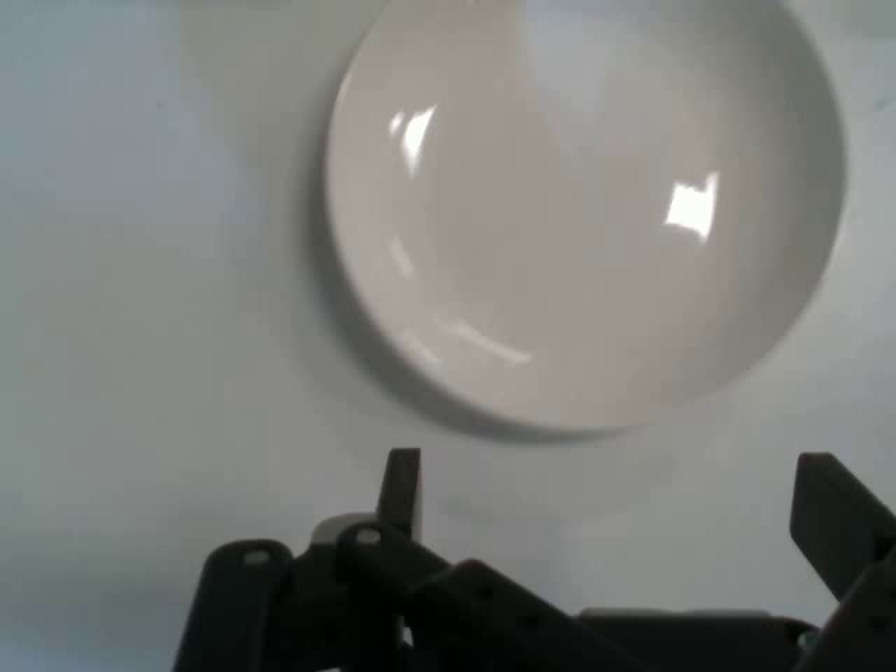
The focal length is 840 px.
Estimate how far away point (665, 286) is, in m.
0.305
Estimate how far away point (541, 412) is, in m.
0.295
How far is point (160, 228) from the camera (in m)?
0.318
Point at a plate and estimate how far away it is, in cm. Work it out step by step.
Position in the image: (588, 210)
Edge pixels: (311, 221), (839, 221)
Apparent span = 839 - 311 = 528 px
Real span: about 18.7 cm
Depth = focal length * real span / apparent span = 840 * 18.7 / 528 = 29.8 cm
